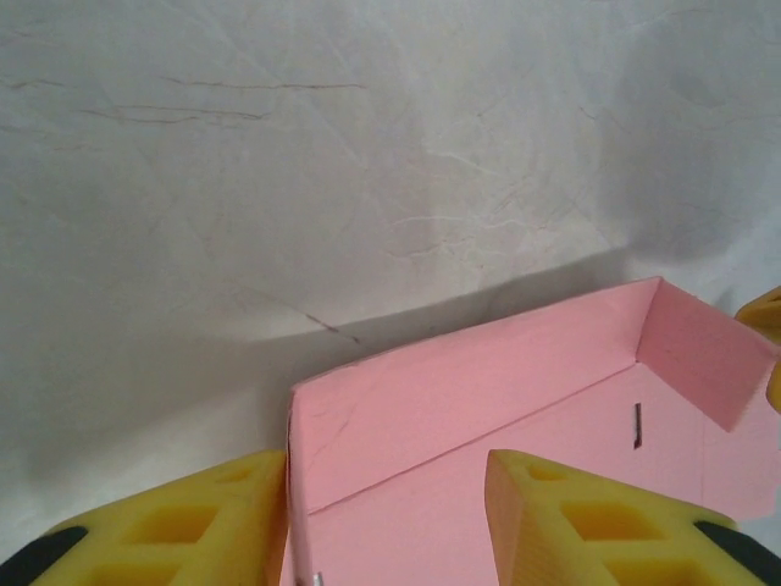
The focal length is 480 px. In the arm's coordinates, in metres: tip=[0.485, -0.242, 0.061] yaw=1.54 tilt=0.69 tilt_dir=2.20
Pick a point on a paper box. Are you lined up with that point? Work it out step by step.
Paper box: pixel (630, 383)
Spot straight below the gripper: (316, 429)
Gap right in the image ≈ 0.138 m
Gap up in the image ≈ -0.008 m, ignoring height (the point only appears above the landing spot because of the viewpoint)
Image right, in the arm's axes = (cos(yaw), sin(yaw)) = (cos(1.54), sin(1.54)) = (0.031, 1.000)
Image up, in the arm's axes = (-sin(yaw), cos(yaw)) = (-1.000, 0.031)
Move = gap right · image right + gap up · image up = 0.138 · (0.031, 1.000) + (-0.008) · (-1.000, 0.031) = (0.012, 0.138) m
Goal = tip + move = (0.485, -0.242) + (0.012, 0.138) = (0.497, -0.104) m
Length of the move = √(0.012² + 0.138²) = 0.139 m
Lined up (within 0.02 m)? 0.139 ≥ 0.02, so no
